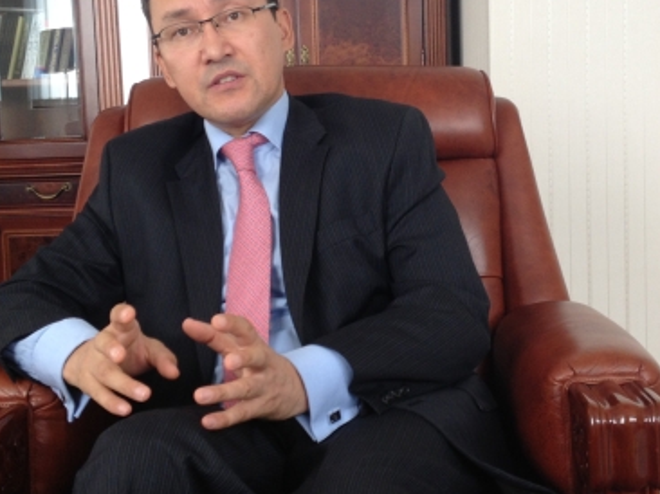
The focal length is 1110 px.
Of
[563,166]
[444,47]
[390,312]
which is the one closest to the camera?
[390,312]

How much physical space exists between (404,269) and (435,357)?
165 mm

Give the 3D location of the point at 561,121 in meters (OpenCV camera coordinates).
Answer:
(0.57, -0.31, 2.69)

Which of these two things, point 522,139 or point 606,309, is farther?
point 606,309

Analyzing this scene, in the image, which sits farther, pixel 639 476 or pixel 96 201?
pixel 96 201

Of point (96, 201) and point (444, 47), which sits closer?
point (96, 201)

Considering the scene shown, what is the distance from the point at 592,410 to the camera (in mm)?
1218

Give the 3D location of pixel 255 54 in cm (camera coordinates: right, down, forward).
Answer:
(-11, -28, 160)

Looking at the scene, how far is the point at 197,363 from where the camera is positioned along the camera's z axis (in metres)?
1.50

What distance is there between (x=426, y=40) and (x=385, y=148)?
6.23ft

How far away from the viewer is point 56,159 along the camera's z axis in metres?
3.51

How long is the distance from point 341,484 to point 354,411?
19 centimetres

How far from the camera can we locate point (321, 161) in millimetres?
1555

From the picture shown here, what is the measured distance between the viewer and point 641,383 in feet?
4.23

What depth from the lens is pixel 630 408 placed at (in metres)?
1.21

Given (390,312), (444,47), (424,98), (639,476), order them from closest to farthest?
(639,476)
(390,312)
(424,98)
(444,47)

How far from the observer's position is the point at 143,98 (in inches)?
73.4

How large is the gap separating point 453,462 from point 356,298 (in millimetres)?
281

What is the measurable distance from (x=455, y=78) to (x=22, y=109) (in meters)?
2.08

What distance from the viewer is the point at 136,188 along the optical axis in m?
1.58

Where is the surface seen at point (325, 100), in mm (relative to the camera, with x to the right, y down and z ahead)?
(-7, -225, 1688)

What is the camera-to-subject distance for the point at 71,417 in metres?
1.37

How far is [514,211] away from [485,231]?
0.06 metres
